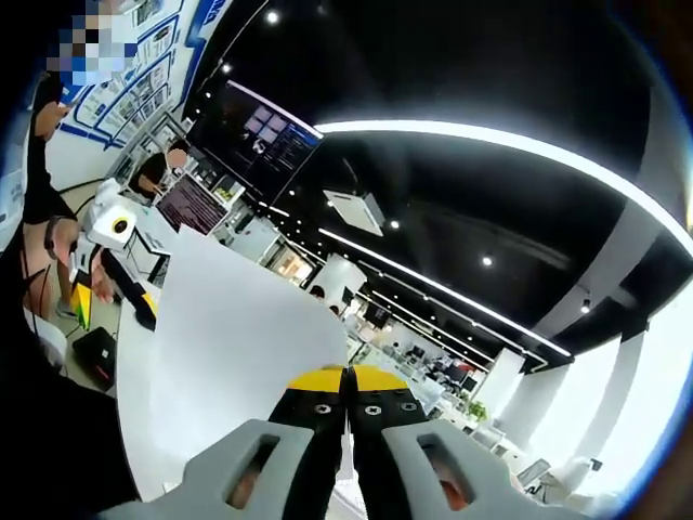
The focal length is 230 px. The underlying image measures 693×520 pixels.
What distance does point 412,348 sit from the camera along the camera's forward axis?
16.003ft

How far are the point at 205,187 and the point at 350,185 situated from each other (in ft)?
10.273

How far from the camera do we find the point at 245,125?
29.98 inches

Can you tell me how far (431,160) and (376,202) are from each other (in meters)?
1.408

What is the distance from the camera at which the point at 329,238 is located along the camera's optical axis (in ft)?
17.072

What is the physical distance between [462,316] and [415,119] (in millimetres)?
4707

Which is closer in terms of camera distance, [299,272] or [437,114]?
[437,114]

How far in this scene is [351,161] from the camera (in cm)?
322.6

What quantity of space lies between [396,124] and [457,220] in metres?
1.683

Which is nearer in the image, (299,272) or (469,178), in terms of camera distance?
(469,178)

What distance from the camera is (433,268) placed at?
426.4cm

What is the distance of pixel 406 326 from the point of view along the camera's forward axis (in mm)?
5216

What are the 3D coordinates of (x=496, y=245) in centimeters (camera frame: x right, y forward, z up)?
(203.3, 263.0, 24.0)

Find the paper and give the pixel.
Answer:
[233,347]

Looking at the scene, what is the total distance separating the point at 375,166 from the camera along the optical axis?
301.6cm

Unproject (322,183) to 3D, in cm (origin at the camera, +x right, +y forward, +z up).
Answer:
(-48.8, 426.4, 155.1)

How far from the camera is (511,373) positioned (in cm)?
404.1

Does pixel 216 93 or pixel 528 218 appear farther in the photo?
pixel 528 218
